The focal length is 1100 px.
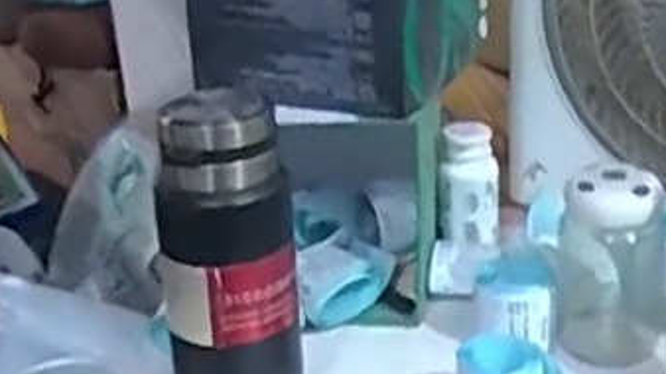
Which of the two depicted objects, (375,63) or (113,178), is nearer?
(375,63)

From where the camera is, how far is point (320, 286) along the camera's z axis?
0.803 meters

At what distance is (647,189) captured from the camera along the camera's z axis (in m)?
0.696

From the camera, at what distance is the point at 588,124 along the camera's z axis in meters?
0.899

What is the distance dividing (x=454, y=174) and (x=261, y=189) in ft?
0.876

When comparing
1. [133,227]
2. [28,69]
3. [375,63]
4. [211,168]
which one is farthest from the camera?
[28,69]

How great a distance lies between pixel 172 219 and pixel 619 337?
1.140ft

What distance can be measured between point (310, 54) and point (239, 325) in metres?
0.206

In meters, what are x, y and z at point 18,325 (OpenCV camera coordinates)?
(-0.277, 0.122, 0.997)

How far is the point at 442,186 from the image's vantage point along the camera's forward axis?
882 millimetres

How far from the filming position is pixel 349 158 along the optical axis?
816 mm

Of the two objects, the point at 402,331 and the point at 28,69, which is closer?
the point at 402,331

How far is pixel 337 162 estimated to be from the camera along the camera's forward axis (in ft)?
2.678

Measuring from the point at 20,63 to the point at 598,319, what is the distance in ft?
3.809

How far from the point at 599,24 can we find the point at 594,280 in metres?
0.211

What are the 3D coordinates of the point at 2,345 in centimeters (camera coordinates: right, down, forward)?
(-29.6, 14.2, 101.6)

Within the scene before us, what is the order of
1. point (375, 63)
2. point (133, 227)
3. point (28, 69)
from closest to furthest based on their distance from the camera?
point (375, 63), point (133, 227), point (28, 69)

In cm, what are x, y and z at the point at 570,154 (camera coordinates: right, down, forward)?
(19.9, -2.7, 91.4)

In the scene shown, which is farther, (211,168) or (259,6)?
(259,6)

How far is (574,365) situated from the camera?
0.755m

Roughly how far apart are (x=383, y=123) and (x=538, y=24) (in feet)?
0.646

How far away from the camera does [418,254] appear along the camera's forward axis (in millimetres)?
846

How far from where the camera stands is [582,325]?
0.792 meters
